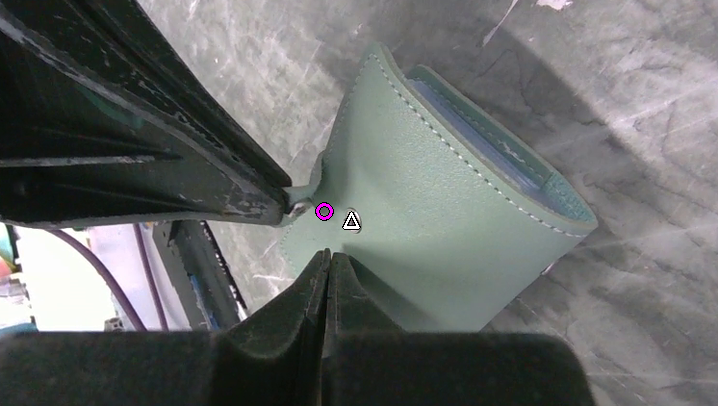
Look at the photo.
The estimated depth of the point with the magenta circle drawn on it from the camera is 14.5 cm.
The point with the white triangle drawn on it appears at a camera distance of 13.6 cm.
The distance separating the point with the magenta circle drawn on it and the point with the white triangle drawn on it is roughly 1.4 cm.
